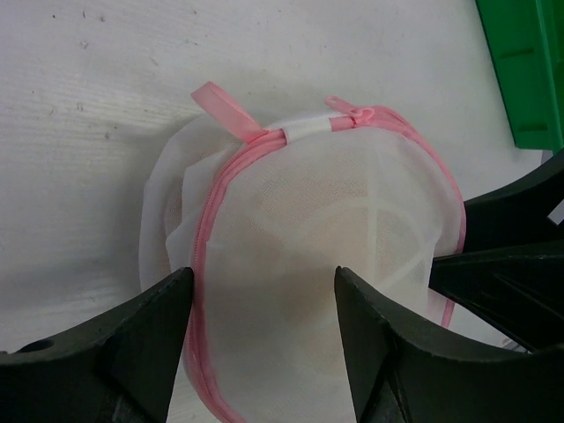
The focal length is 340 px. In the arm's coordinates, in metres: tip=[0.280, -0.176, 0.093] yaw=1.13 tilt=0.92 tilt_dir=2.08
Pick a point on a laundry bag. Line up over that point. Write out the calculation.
Laundry bag: pixel (308, 239)
Where the gripper would land: (268, 271)
Offset right in the image ~ 0.016 m
Offset up in the image ~ 0.013 m
Image right, in the arm's axes = (cos(yaw), sin(yaw)) = (cos(1.13), sin(1.13)) = (0.427, 0.904)
Image up, in the arm's axes = (-sin(yaw), cos(yaw)) = (-0.904, 0.427)
Move = offset right * image right + offset up * image up = 0.016 * (0.427, 0.904) + 0.013 * (-0.904, 0.427) = (-0.005, 0.020) m
Target = tip + move = (0.280, -0.176) + (-0.005, 0.020) = (0.275, -0.156) m
Length of the move = sqrt((-0.005)**2 + 0.020**2) = 0.021 m
Lined up already (within 0.02 m)? 0.021 >= 0.02, so no
